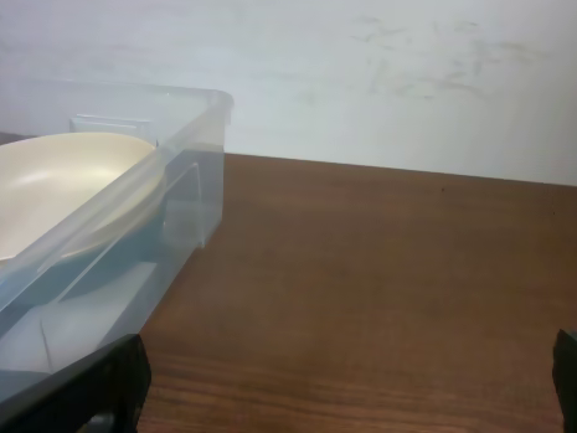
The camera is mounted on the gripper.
<question>How far is the pale bowl at pixel x=35, y=191 laterally from where the fingertips are? I need it in millimetres. Reply in plain English.</question>
<answer>It comes to 308 millimetres to the left.</answer>
<question>Which way should I jog the tool to line it up with the container at pixel x=135, y=222, left or right? Reply in plain English.</question>
<answer>It's left for the container at pixel x=135, y=222.</answer>
<question>With 200 millimetres more along my pointing direction, would I still be short of the pale bowl at pixel x=35, y=191?</question>
<answer>yep</answer>
